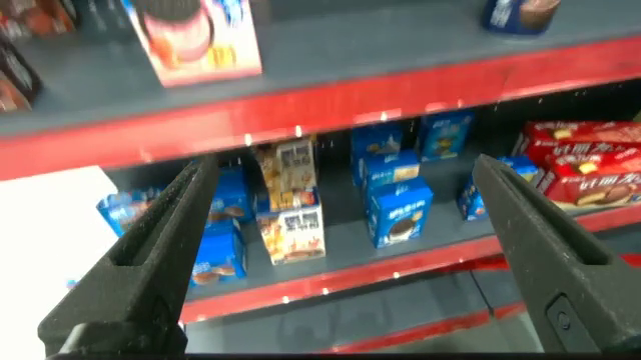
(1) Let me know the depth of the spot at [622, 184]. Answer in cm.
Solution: 61 cm
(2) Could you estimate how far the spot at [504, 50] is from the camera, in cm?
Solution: 31 cm
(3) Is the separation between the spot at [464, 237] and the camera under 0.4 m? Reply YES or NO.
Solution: NO
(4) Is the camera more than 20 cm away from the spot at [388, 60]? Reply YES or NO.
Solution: YES
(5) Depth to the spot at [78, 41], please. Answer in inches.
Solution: 14 in
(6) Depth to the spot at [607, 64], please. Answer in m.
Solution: 0.33 m
